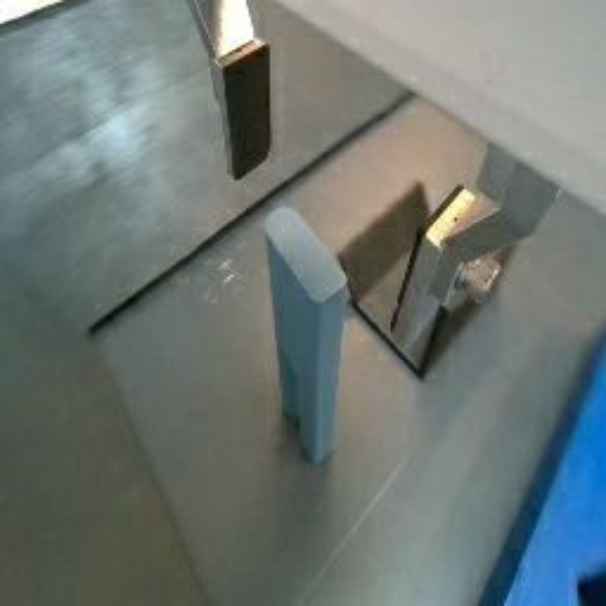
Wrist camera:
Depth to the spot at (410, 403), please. 30.6 cm, roughly.
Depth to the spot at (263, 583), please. 24.8 cm, roughly.
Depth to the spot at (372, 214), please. 41.4 cm, roughly.
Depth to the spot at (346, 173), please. 44.8 cm, roughly.
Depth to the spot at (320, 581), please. 24.8 cm, roughly.
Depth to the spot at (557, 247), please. 38.3 cm, roughly.
